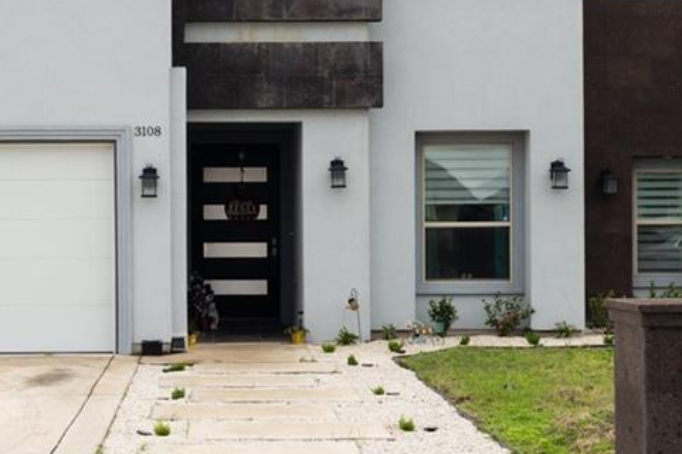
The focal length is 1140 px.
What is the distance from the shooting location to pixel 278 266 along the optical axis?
1483cm

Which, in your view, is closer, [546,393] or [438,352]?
[546,393]

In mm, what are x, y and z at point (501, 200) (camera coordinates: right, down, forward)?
(1999, -341, 14761)

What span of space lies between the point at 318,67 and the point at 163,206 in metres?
2.53

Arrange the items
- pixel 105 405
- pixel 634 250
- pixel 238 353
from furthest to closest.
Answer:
pixel 634 250, pixel 238 353, pixel 105 405

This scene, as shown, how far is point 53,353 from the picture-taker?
1260 cm

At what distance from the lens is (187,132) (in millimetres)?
14179

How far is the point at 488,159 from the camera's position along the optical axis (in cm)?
1472

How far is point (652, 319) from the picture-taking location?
18.7ft

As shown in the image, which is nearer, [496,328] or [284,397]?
[284,397]

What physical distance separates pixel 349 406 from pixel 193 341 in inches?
159

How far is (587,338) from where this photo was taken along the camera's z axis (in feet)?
47.0

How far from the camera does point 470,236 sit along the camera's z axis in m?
14.7

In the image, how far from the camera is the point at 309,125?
44.5ft

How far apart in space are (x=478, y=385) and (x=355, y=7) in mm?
5122

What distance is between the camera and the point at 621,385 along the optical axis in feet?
19.8

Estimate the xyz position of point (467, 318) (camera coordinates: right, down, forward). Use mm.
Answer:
(1556, 1134, 14686)

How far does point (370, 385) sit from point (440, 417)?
1672 mm

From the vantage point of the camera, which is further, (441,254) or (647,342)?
(441,254)

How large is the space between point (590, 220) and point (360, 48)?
12.5 feet

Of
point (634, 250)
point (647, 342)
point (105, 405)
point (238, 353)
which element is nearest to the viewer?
point (647, 342)

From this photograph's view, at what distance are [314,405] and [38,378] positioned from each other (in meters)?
2.94

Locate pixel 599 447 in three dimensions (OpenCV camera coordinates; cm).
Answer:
(170, 146, 800)
